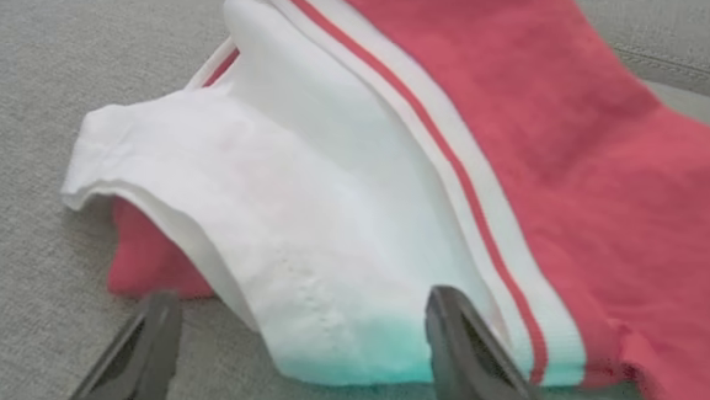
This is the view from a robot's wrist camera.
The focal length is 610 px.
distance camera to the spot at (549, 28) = 18 centimetres
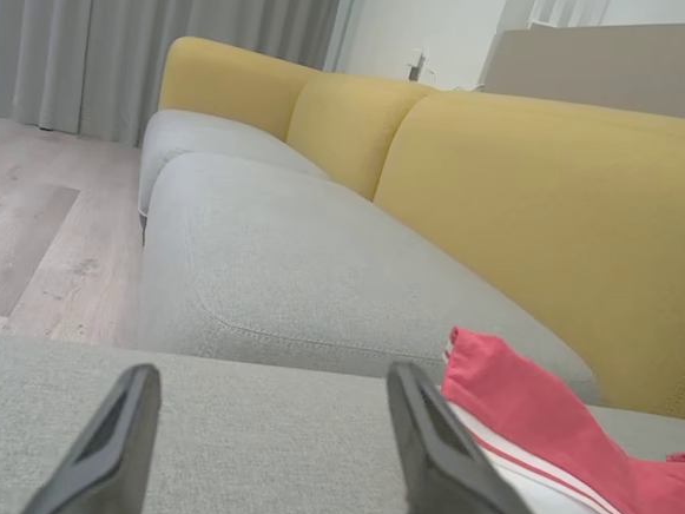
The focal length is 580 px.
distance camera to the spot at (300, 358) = 59 centimetres
